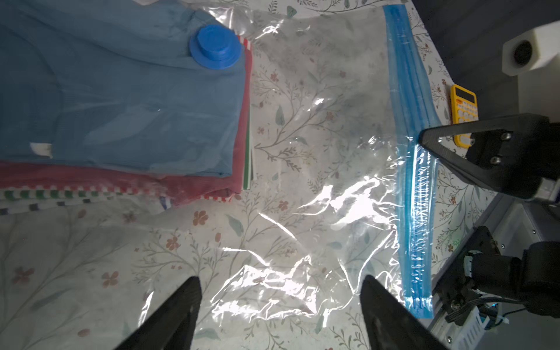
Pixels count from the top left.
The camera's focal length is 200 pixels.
### Rotate this picture by 180°. Which side is the cap located at [214, 46] on relative to the blue zip strip, left or right?
A. right
B. left
A

### After rotating the image a quarter turn to the left, would the blue zip strip sit above or below the cap located at [214, 46]?
A. below
B. above
B

